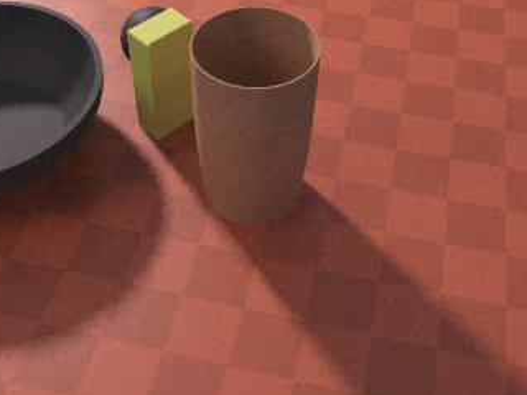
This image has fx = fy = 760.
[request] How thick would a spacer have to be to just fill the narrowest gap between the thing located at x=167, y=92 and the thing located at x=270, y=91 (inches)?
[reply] 1.4
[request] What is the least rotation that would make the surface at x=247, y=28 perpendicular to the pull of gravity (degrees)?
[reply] 90
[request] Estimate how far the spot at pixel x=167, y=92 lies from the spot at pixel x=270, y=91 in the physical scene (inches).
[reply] 4.6
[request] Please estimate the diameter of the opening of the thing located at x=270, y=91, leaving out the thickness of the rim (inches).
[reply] 2.4
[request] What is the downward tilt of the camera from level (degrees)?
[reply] 50
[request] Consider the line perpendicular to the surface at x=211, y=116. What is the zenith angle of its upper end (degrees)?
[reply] 89
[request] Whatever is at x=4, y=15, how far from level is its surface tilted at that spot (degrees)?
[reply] 81
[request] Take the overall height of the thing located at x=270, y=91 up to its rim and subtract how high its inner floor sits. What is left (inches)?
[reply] 4.0
